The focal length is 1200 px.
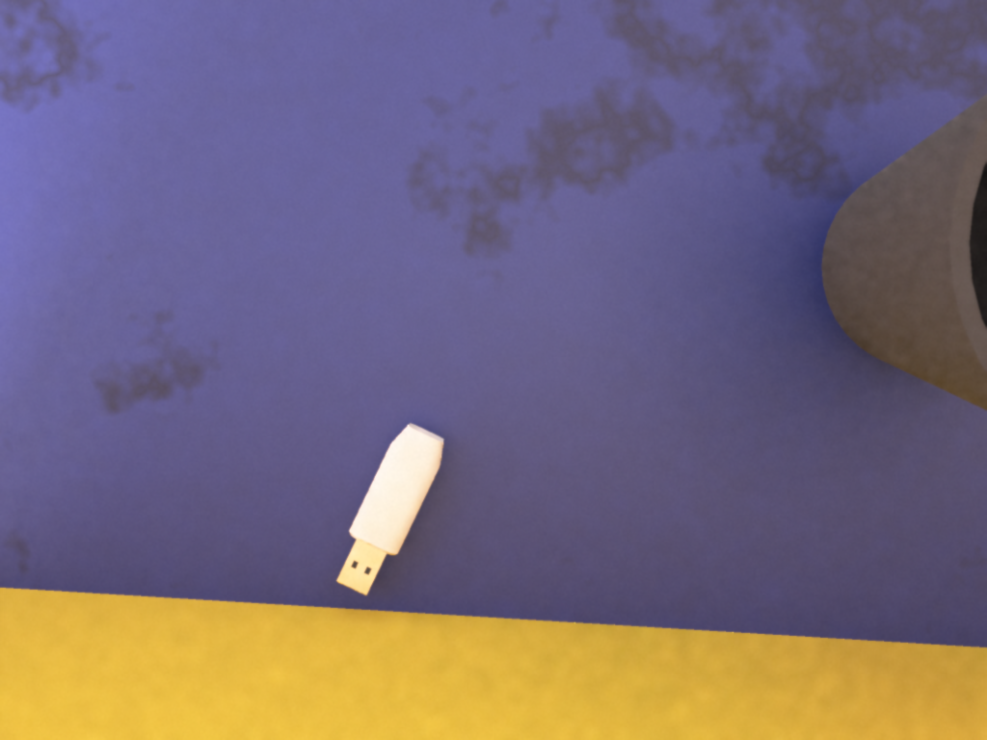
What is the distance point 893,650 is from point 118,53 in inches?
9.45

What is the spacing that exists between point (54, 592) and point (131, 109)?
0.122 metres

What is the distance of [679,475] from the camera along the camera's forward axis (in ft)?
0.987

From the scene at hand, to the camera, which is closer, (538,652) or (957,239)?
(957,239)

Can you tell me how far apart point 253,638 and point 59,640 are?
0.041 metres

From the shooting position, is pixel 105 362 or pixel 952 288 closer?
pixel 952 288

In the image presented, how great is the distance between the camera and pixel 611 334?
0.981 feet

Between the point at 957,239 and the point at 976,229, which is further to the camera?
the point at 976,229

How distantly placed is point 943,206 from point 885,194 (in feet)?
0.170

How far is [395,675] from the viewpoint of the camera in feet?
0.824

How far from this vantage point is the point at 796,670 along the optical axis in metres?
0.273

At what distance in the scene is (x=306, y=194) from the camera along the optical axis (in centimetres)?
29.7

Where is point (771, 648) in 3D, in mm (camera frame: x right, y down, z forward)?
(67, 67, 290)

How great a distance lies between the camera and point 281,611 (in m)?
0.297

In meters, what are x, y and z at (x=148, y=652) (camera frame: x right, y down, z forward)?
(-0.073, 0.060, 0.257)

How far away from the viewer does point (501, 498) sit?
0.301 metres

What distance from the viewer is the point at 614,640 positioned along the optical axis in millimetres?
289
